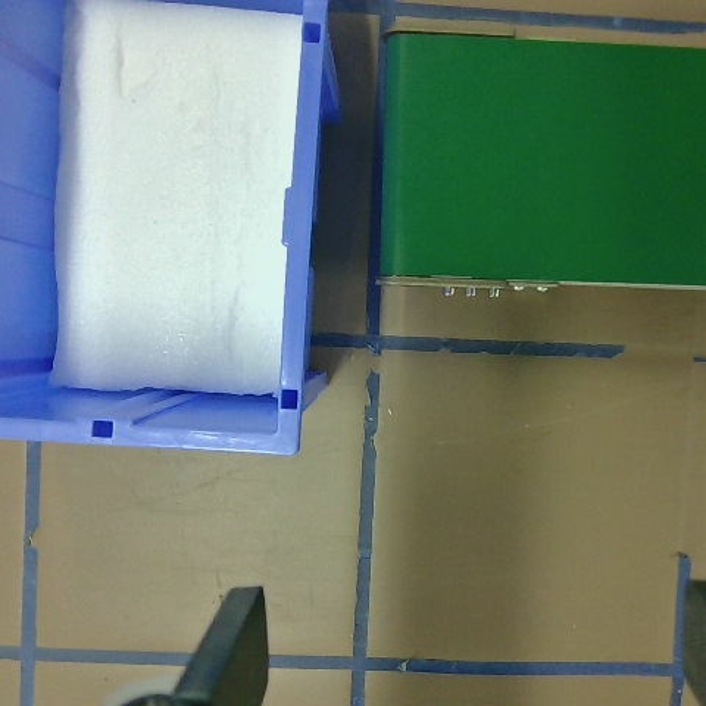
Getting the TCP in line with the blue plastic bin located at (2, 44) takes 25.1 cm to the left and 20.8 cm up.
Measured along the approach axis, the fingertips are short of the blue plastic bin located at (2, 44) by 25.1 cm.
